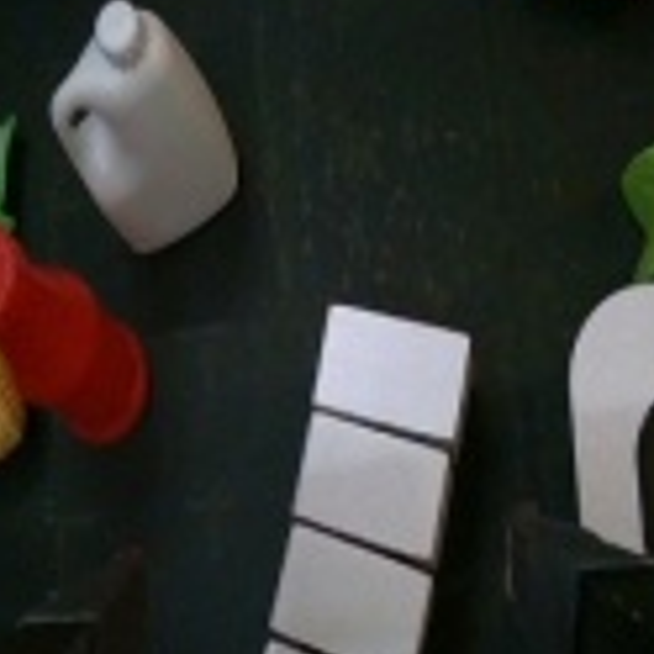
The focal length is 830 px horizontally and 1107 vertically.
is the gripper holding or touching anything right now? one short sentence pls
The gripper doesn't appear to be holding anything.
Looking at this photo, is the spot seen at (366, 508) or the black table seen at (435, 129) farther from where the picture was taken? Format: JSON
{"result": "black table"}
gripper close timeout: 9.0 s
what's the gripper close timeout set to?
9.0 s
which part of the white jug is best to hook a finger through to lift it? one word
Handle
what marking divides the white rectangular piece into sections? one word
Lines
